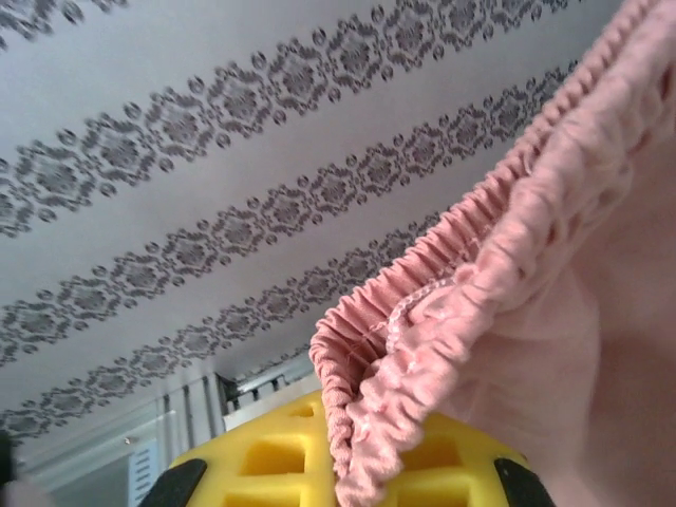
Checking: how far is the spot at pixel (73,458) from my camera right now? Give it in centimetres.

54

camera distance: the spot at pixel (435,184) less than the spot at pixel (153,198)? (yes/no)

No.

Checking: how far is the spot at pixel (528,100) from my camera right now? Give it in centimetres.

51

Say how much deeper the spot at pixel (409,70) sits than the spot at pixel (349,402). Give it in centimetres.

35

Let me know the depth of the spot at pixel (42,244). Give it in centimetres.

40

